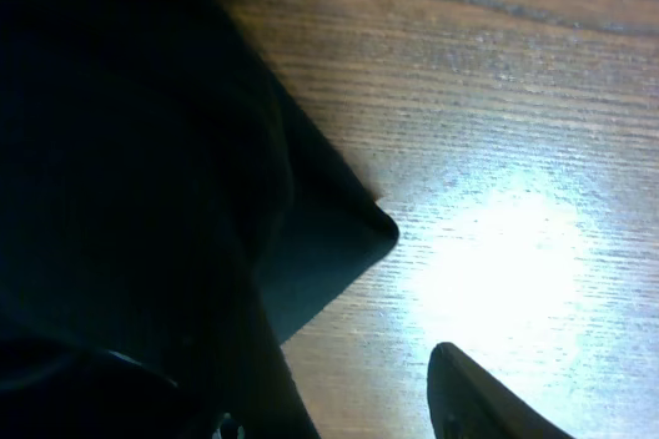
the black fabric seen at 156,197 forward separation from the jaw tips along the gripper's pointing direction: 4 cm
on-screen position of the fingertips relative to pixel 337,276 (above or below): below
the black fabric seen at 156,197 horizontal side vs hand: left
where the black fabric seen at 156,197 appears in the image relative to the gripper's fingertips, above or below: above
